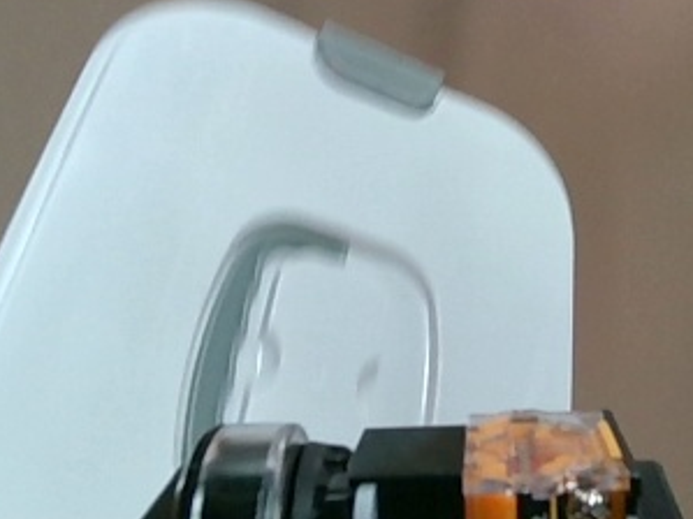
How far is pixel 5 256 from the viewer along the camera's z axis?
0.326 m

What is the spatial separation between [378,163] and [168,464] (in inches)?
6.16

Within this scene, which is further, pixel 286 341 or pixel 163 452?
pixel 286 341

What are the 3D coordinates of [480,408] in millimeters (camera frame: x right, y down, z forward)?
(57, 62, 382)

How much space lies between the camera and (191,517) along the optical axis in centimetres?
14.0

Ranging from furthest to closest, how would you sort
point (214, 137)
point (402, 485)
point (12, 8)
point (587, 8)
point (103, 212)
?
point (587, 8), point (12, 8), point (214, 137), point (103, 212), point (402, 485)

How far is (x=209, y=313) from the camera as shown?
35.2 cm

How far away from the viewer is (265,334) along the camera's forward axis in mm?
359

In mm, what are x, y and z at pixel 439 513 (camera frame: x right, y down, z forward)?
(13, 35, 129)

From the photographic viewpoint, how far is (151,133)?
0.360 meters

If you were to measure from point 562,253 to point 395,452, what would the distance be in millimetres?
309

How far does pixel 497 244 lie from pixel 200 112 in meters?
0.146

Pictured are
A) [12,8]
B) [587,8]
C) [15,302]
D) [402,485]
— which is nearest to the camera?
[402,485]

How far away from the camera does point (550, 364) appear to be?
1.331 ft

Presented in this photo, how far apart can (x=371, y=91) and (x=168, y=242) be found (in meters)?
0.120

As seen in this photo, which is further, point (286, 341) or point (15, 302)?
point (286, 341)

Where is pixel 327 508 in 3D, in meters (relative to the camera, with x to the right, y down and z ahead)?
(-0.002, 0.035, 0.134)

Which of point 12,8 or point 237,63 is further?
point 12,8

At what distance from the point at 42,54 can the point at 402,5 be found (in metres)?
0.269

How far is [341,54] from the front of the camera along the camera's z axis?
0.402 m

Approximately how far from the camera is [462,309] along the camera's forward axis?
1.306 ft

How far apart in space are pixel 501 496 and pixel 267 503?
0.034 metres

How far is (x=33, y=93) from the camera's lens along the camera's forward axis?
1.760ft
